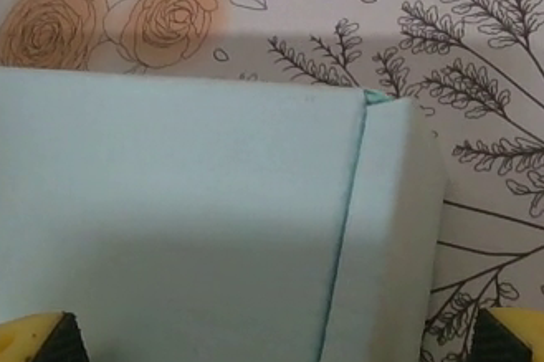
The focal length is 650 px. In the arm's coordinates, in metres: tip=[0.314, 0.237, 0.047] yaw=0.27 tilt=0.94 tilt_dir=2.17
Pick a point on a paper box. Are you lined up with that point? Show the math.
Paper box: pixel (235, 235)
Going straight down, the gripper lands at: (279, 341)
Gap right in the picture ≈ -0.004 m
Gap up in the picture ≈ 0.015 m
Picture right, in the arm's axes = (cos(yaw), sin(yaw)) = (cos(0.27), sin(0.27)) = (0.964, 0.267)
Picture up, in the arm's axes = (-sin(yaw), cos(yaw)) = (-0.267, 0.964)
Move = gap right · picture right + gap up · picture up = -0.004 · (0.964, 0.267) + 0.015 · (-0.267, 0.964) = (-0.008, 0.013) m
New position = tip + move = (0.314, 0.237) + (-0.008, 0.013) = (0.306, 0.250) m
Distance to move = √((-0.008)² + 0.013²) = 0.015 m
Lined up (within 0.02 m)? 0.015 < 0.02, so yes
